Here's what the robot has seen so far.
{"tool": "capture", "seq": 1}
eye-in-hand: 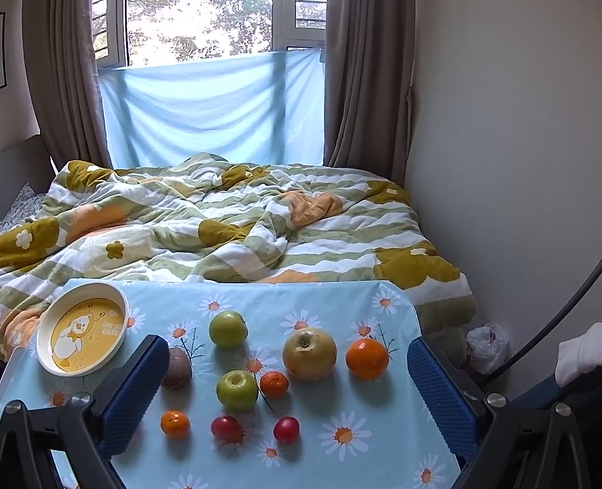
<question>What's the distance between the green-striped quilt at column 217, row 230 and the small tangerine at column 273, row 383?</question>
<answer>2.1 feet.</answer>
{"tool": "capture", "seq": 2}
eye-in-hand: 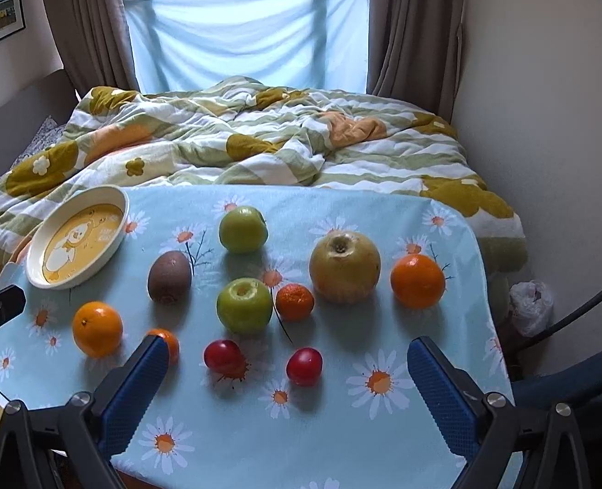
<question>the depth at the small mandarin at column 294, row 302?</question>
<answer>0.8 feet.</answer>
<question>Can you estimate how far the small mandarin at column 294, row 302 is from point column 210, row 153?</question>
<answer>2.2 feet.</answer>
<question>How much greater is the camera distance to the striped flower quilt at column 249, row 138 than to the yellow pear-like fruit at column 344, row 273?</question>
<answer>1.7 feet.</answer>
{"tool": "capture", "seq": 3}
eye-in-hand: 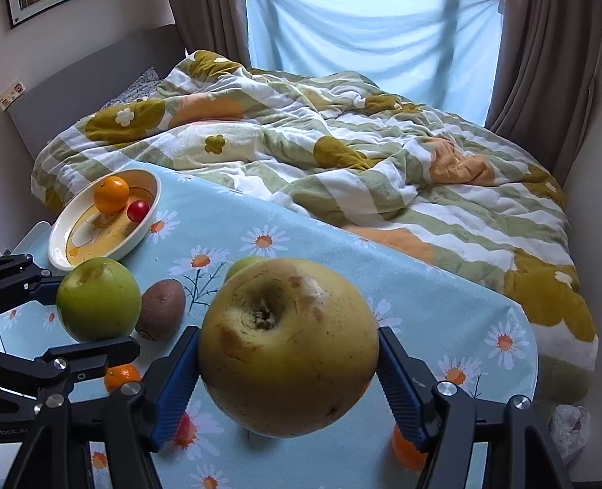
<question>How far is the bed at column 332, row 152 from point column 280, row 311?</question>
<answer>2.2 feet.</answer>
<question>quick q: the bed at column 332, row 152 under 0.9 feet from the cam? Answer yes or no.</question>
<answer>No.</answer>
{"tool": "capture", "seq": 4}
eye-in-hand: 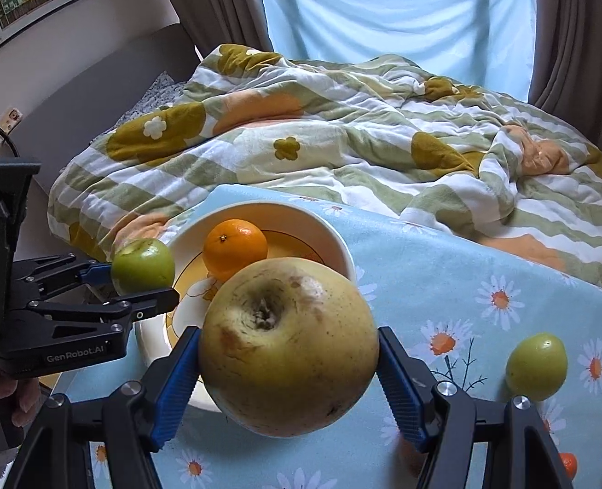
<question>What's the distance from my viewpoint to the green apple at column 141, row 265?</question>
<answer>0.6 feet.</answer>
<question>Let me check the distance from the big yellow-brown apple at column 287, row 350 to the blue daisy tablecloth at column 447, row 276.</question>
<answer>0.7 feet.</answer>
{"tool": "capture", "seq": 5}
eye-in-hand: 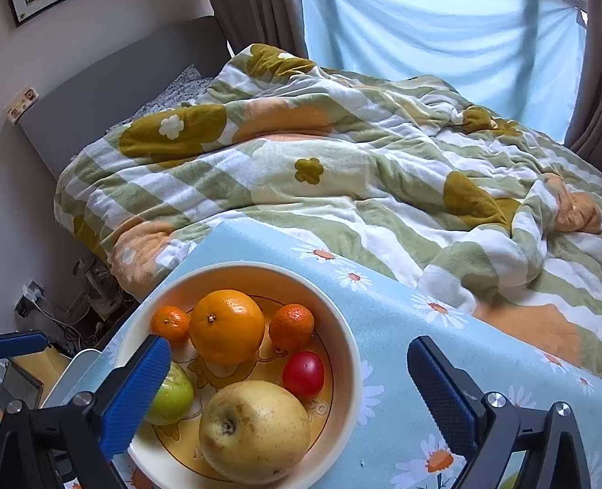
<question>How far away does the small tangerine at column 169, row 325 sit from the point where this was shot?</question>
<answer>0.7 feet.</answer>
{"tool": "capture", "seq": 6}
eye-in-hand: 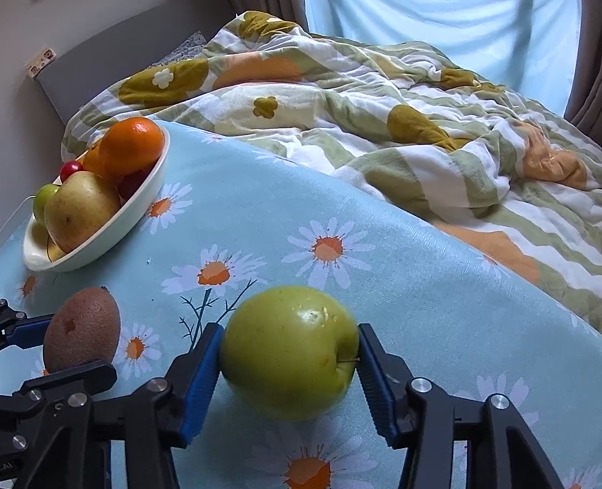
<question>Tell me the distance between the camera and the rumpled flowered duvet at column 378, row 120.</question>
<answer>1.8 feet.</answer>
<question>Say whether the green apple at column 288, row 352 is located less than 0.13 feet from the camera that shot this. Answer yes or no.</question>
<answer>No.</answer>
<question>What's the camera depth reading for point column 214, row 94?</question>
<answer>2.3 feet.</answer>
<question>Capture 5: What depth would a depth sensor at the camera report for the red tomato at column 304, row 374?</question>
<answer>0.6 feet.</answer>
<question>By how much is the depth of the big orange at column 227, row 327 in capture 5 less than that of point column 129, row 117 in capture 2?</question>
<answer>2.1 feet.</answer>
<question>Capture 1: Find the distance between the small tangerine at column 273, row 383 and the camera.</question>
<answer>1.0 feet.</answer>
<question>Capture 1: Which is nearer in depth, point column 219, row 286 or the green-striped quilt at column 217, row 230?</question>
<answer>Point column 219, row 286.</answer>
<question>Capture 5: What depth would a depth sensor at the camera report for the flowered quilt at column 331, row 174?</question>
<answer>2.0 feet.</answer>
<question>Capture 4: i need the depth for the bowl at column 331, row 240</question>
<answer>0.8 feet.</answer>
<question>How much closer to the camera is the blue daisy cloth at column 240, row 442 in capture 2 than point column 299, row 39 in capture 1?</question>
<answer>3.4 feet.</answer>
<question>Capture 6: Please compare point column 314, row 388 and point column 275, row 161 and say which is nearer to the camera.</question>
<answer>Point column 314, row 388.</answer>
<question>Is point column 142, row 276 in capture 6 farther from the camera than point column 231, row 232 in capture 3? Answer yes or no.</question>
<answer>No.</answer>
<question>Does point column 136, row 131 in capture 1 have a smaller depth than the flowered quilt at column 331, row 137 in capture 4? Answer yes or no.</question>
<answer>No.</answer>
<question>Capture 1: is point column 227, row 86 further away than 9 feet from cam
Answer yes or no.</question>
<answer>No.</answer>
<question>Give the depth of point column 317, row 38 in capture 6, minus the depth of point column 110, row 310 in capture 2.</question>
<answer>2.6 feet.</answer>
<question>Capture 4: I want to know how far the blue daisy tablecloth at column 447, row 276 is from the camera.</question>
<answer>0.8 feet.</answer>
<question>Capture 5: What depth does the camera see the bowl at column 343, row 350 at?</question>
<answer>0.6 feet.</answer>
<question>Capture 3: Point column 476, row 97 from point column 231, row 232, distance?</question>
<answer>4.5 feet.</answer>
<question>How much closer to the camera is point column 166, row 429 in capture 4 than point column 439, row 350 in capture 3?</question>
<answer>0.5 feet.</answer>
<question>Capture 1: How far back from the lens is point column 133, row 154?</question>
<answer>4.9 feet.</answer>
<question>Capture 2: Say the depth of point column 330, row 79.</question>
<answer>4.5 feet.</answer>
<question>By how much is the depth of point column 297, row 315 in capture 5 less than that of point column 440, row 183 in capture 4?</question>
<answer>0.8 feet.</answer>
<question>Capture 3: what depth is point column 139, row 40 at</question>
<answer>3.5 feet.</answer>
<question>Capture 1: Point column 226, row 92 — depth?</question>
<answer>4.5 feet.</answer>
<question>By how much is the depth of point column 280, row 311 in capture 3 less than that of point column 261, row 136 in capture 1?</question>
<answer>4.8 feet.</answer>
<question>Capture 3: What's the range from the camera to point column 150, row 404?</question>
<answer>0.2 feet.</answer>
